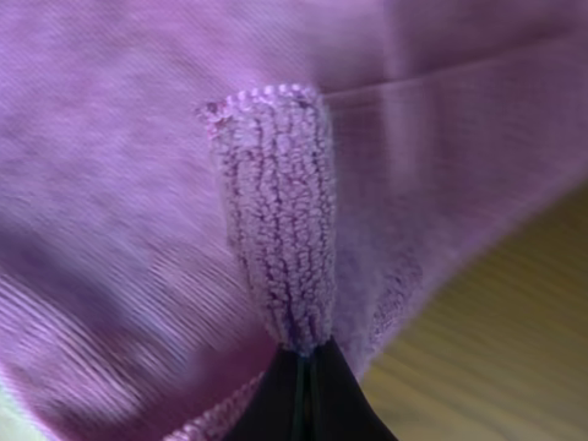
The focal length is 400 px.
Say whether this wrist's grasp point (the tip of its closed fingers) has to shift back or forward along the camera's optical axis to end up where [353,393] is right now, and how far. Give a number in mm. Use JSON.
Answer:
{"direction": "back", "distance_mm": 30}

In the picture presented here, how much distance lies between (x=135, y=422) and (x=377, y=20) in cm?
18.6

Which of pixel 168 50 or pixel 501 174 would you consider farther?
pixel 501 174

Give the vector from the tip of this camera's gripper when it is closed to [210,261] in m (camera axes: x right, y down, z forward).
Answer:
(-0.035, -0.018, 0.065)

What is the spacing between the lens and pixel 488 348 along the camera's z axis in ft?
0.597

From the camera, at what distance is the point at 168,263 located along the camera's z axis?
0.520ft

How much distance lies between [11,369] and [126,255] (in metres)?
0.062

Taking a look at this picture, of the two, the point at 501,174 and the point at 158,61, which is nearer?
the point at 158,61

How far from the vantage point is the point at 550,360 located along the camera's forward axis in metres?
0.187

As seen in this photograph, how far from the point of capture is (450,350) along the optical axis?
180 mm

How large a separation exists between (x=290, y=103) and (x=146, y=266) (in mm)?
85

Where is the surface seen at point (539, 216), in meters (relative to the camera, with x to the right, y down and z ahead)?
(0.110, -0.002, 0.175)

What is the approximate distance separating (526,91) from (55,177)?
191 millimetres

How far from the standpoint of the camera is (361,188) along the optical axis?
0.161 m

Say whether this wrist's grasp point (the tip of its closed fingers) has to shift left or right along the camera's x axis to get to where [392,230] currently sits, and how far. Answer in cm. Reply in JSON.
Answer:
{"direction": "right", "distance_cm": 4.0}

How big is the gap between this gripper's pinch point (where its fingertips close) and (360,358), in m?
0.085

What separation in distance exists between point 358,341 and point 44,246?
0.427 feet

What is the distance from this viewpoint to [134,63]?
0.146m

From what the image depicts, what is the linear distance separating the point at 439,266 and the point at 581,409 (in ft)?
0.363

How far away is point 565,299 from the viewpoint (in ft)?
0.601

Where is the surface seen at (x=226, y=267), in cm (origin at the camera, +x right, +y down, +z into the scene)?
(-2.7, 1.9, 16.1)

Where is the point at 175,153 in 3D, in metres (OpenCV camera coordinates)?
(-0.045, -0.026, 0.152)

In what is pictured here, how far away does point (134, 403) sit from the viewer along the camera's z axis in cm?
15.9

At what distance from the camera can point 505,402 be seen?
0.615ft
